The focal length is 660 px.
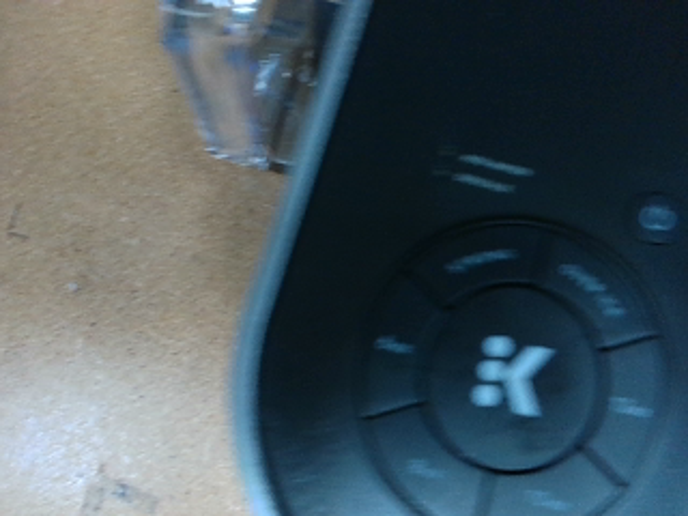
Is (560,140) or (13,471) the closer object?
(560,140)

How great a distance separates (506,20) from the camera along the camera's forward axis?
15.6 cm

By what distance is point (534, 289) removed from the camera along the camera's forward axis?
0.144 m

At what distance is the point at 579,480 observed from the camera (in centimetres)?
13.8

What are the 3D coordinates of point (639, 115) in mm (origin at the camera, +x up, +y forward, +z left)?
(33, 154, -66)

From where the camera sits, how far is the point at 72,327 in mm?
434

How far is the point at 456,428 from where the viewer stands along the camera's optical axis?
0.139m

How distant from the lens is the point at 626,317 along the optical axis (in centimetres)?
14.5

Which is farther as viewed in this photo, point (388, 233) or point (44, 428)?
point (44, 428)

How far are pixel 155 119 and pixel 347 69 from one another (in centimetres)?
34.2

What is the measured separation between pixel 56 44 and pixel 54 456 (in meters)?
0.280

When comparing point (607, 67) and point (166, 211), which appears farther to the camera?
point (166, 211)

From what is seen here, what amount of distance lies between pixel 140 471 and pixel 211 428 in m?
0.051

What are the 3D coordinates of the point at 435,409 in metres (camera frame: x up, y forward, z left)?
(-0.032, 0.139, -0.017)

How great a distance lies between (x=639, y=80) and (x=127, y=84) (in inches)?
15.35

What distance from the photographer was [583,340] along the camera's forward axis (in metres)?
0.143

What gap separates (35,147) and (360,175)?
0.379 metres

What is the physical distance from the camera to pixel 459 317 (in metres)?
0.142

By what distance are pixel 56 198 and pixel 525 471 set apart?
398mm

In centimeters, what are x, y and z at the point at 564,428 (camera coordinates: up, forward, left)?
(-3.6, 14.0, -4.4)

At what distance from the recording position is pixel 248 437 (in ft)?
0.449
